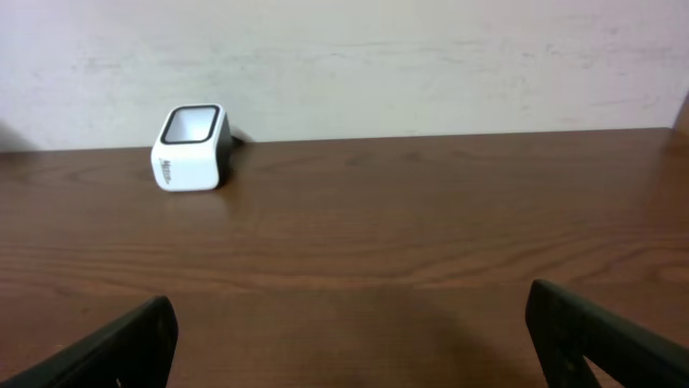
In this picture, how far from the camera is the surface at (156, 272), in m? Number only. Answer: 0.348
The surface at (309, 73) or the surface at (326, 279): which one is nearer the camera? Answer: surface at (326, 279)
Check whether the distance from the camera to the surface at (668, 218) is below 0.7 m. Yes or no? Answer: Yes
